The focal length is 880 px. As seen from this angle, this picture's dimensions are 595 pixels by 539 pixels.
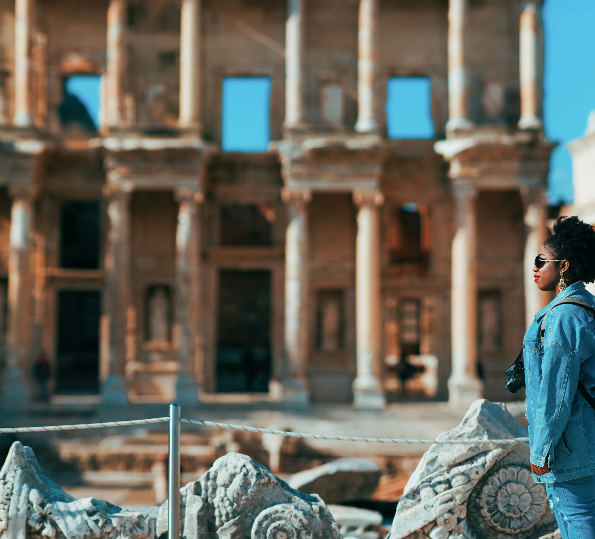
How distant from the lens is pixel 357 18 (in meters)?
22.8

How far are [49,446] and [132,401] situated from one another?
5005 millimetres

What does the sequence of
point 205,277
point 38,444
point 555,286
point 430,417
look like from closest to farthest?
point 555,286, point 38,444, point 430,417, point 205,277

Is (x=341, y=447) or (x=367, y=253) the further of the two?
(x=367, y=253)

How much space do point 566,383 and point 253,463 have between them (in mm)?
1785

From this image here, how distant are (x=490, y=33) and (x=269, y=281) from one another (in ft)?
46.2

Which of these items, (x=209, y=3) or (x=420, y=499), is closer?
(x=420, y=499)

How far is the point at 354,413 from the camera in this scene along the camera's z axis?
19316 millimetres

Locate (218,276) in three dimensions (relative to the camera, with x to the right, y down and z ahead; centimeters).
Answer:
(-246, 23, 2715)

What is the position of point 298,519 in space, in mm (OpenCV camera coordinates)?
(3, 1351, 4685)

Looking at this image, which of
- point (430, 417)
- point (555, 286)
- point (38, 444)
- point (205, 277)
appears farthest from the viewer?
point (205, 277)

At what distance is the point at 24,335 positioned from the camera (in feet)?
67.2

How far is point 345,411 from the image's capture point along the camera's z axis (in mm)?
19643

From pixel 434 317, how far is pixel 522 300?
2248 mm

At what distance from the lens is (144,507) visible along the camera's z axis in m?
5.50

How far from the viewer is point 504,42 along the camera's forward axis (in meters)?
22.7

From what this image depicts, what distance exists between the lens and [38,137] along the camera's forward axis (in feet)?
68.6

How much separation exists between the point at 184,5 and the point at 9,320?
8.66 metres

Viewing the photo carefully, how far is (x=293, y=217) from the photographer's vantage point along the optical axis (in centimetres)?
2078

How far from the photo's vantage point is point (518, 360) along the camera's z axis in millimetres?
4605

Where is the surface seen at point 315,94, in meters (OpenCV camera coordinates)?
(0.47, -4.45, 22.56)

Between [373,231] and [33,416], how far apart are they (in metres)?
8.77

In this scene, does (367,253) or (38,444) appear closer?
(38,444)
